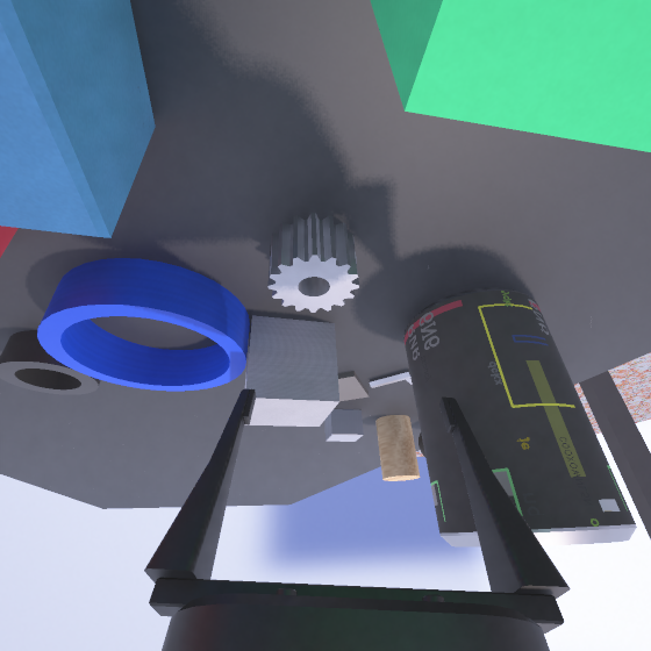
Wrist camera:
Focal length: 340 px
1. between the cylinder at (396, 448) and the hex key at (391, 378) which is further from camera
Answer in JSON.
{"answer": "cylinder"}
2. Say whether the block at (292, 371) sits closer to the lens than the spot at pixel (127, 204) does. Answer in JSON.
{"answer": false}
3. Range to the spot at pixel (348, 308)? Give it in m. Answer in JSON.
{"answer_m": 0.185}
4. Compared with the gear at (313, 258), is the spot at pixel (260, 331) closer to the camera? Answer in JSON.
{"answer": false}
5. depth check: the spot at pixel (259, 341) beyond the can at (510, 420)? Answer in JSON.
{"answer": true}
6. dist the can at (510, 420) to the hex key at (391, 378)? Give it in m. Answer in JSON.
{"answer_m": 0.125}
